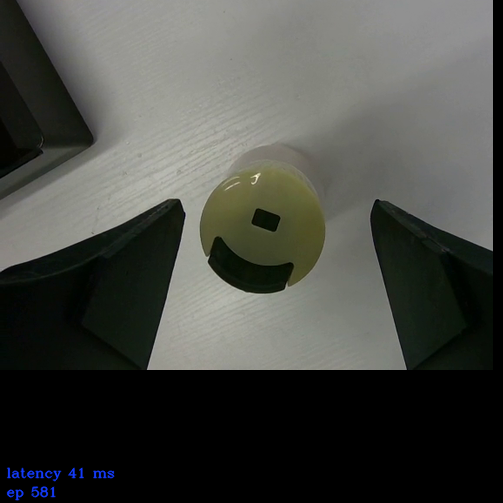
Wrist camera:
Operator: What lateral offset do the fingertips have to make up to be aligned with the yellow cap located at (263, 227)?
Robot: 4 millimetres left.
